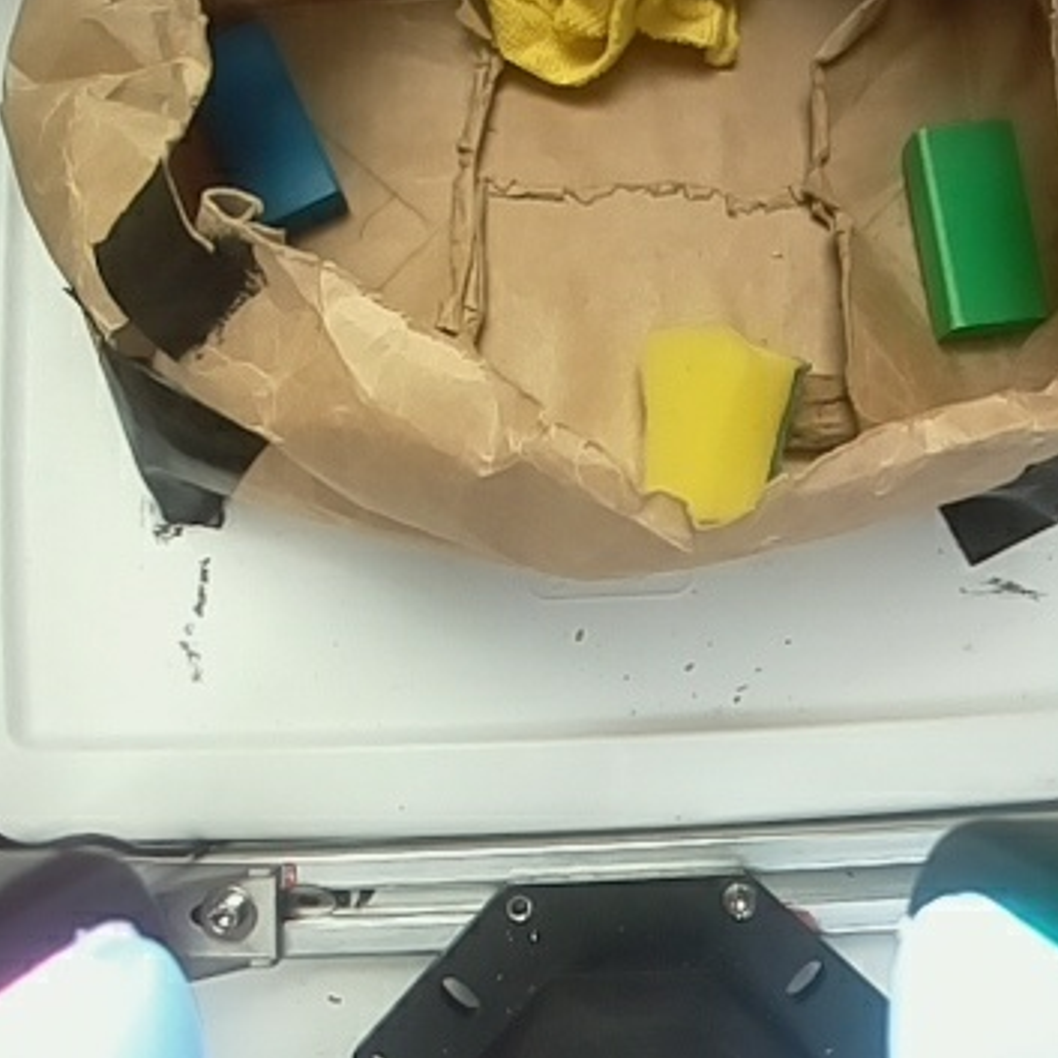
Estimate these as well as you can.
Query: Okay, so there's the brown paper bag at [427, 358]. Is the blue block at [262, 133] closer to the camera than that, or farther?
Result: farther
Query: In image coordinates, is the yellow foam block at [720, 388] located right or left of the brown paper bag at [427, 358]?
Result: right
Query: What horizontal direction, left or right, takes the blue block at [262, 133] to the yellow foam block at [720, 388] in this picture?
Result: right
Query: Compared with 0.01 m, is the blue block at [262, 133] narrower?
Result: No.
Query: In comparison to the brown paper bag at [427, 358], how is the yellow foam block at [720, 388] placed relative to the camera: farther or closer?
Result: farther
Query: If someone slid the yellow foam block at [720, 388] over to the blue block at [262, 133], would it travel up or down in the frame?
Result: up
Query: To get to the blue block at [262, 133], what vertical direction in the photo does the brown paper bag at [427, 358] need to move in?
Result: up
